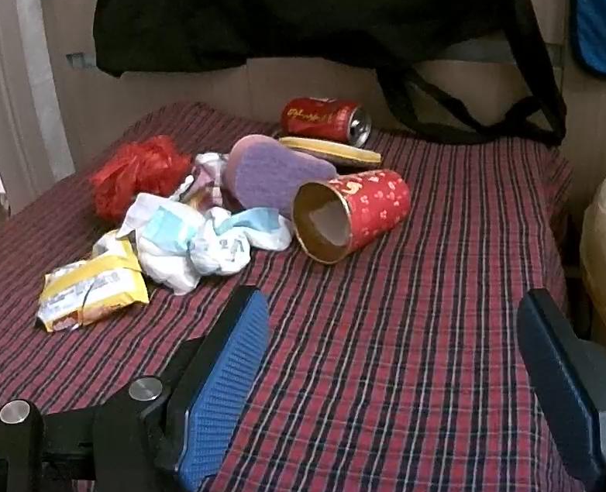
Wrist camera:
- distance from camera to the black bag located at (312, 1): 21.3 inches.
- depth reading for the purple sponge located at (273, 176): 16.7 inches.
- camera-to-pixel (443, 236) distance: 15.7 inches.
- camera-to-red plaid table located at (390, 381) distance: 11.1 inches.
